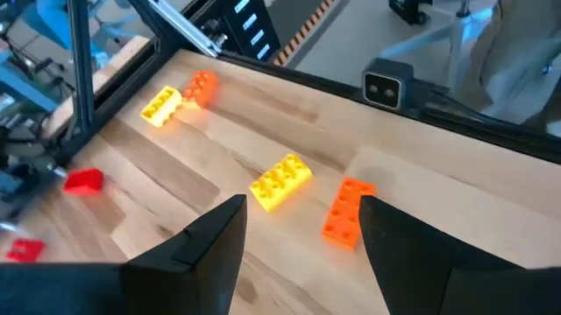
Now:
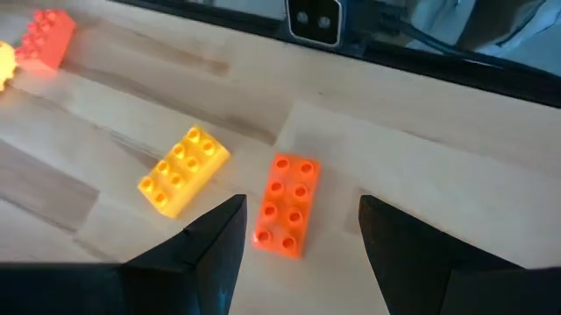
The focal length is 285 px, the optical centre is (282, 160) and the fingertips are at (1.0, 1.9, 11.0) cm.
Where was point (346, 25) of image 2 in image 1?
[405, 96]
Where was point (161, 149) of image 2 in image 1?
[264, 167]
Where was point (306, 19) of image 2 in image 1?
[376, 90]
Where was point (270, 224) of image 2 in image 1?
[335, 221]
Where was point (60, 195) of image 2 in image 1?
[195, 188]
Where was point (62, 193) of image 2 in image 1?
[196, 187]
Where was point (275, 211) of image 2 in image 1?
[340, 213]
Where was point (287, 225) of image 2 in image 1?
[347, 224]
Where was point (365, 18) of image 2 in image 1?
[419, 93]
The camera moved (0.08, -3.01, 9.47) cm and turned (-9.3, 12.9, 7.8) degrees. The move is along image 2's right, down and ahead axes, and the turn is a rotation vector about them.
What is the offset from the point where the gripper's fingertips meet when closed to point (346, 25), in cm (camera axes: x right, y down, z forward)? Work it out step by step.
In image 1: (405, 96)
Lens distortion: small
Without the rotation = (405, 96) rotated by (9.3, -12.9, -7.8) degrees = (326, 39)
Parallax in x = 326 - 346 = -20 px
Pixels from centre = 326 - 282 = 44 px
Depth = (focal length * move right - pixels from centre * move ahead) / parallax = (285 * 0.08 - 44 * 9.47) / (-20) = (22.8 - 416.68) / (-20) = -393.88 / (-20) = 19.7 cm
Right of the camera = (x - centre x) * depth / focal length = (346 - 282) * 19.7 / 285 = 4.4 cm
Down from the camera = (y - centre y) * depth / focal length = (25 - 160) * 19.7 / 285 = -9.3 cm
From the fingertips = (right, down, depth) - fingertips = (4.4, -9.3, 19.7) - (1.0, 1.9, 11.0) = (3.4, -11.2, 8.7) cm
Between the fingers? no
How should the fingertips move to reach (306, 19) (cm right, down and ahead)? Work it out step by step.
In image 1: (376, 90)
Lens distortion: small
Without the rotation = (376, 90) rotated by (9.3, -12.9, -7.8) degrees = (299, 35)
Parallax in y = 35 - 19 = 16 px
Pixels from centre = 35 - 160 = -125 px
Depth = (focal length * move down - pixels from centre * move ahead) / parallax = (285 * (-3.01) - (-125) * 9.47) / 16 = (-857.85 - (-1183.75)) / 16 = 325.9 / 16 = 20.4 cm
Right of the camera = (x - centre x) * depth / focal length = (306 - 282) * 20.4 / 285 = 1.7 cm
Down from the camera = (y - centre y) * depth / focal length = (19 - 160) * 20.4 / 285 = -10.1 cm
From the fingertips = (right, down, depth) - fingertips = (1.7, -10.1, 20.4) - (1.0, 1.9, 11.0) = (0.7, -12.0, 9.4) cm
Between the fingers? no
